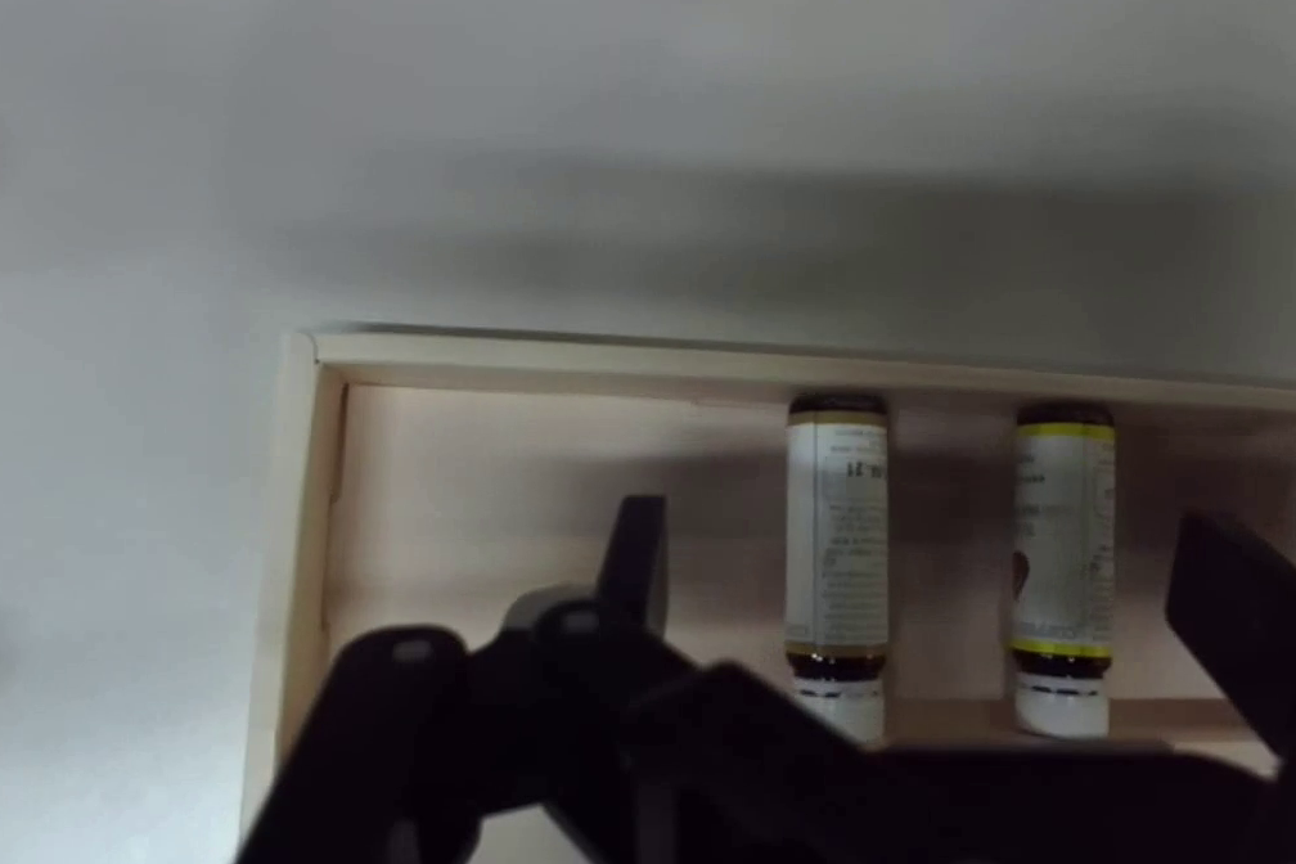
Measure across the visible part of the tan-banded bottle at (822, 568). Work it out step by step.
Actual size ≈ 2.3 cm
Edges: (786, 568), (887, 568)
Apparent size = 887 - 786 = 101 px
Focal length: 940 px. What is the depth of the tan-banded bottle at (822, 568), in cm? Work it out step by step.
Distance = focal length · actual size / apparent size = 940 · 2.3 / 101 = 21.4 cm
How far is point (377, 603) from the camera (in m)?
0.21
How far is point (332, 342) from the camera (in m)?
0.20
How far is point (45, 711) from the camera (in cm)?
19.6
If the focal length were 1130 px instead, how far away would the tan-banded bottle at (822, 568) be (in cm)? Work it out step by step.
Distance = focal length · actual size / apparent size = 1130 · 2.3 / 101 = 25.7 cm
